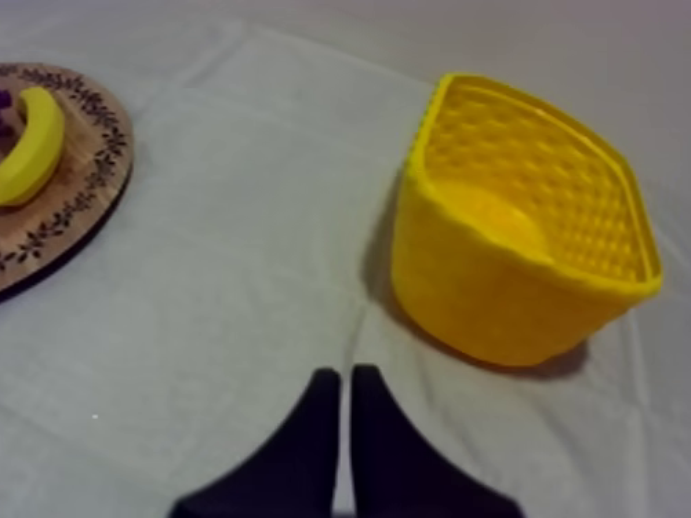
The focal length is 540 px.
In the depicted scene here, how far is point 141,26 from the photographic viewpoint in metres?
0.54

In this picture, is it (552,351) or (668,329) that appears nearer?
(552,351)

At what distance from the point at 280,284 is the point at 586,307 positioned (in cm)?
19.0

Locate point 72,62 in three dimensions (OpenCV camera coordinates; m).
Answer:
(-0.276, -0.197, 0.463)

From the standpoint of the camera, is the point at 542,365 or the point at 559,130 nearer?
the point at 542,365

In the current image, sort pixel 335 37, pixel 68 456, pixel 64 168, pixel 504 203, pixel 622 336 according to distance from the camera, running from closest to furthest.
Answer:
pixel 68 456 < pixel 64 168 < pixel 622 336 < pixel 504 203 < pixel 335 37

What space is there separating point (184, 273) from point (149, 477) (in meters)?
0.14

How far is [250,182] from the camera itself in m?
0.41

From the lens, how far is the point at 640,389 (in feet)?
1.21

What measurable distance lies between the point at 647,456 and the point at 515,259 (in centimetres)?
20.4

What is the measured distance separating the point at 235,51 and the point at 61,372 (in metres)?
0.41

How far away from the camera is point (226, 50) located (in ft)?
1.79

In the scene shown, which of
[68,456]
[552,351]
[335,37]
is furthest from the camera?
[335,37]

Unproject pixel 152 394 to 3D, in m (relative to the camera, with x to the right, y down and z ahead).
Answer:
(-0.104, 0.073, 0.269)

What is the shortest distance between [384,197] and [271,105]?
14.8 centimetres

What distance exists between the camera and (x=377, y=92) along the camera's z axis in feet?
1.84

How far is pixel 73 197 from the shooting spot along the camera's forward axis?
0.34m

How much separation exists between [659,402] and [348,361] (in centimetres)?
25.8

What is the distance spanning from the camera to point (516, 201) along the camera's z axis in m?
0.47

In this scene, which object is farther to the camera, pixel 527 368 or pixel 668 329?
pixel 668 329

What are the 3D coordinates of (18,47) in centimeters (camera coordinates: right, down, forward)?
(-34.9, -22.4, 46.1)

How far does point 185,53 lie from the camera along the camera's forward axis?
52.2cm

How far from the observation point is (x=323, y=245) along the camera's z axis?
381 mm
